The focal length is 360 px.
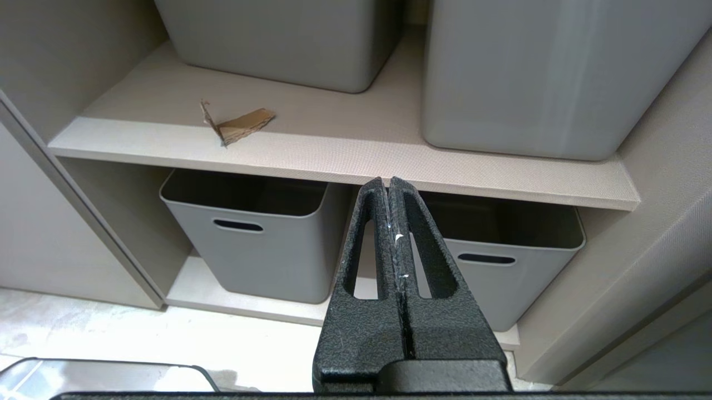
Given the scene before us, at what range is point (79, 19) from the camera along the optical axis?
499 millimetres

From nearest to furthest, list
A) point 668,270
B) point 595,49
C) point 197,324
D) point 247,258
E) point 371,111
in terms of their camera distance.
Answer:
1. point 595,49
2. point 668,270
3. point 371,111
4. point 247,258
5. point 197,324

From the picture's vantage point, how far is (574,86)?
36.5 cm

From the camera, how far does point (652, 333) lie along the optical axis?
1.393 ft

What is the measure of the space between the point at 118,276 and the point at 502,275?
0.678 m

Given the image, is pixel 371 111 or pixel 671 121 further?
pixel 371 111

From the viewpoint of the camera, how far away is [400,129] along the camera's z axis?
0.489 m

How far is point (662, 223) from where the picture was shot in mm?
376

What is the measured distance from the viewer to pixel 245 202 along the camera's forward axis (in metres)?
0.800

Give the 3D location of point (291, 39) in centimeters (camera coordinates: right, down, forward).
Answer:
(-9.5, -22.0, 49.9)

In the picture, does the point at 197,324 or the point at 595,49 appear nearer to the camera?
the point at 595,49

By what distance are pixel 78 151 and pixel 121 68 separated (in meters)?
0.187

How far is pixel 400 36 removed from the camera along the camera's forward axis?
0.677 m

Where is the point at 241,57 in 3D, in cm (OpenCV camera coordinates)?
(-18.1, -21.6, 55.3)

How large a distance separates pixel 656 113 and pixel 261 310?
2.334ft

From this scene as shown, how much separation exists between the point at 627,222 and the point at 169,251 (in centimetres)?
78.8

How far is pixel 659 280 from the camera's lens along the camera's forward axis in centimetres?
41.1

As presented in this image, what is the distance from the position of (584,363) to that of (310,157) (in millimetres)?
544

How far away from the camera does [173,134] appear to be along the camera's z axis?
48.4 centimetres

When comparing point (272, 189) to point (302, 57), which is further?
point (272, 189)

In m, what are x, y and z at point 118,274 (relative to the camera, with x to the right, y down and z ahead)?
(-0.448, 0.139, 0.664)

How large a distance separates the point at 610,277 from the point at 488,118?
25.4 cm

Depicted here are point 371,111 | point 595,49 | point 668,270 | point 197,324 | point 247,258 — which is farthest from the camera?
point 197,324
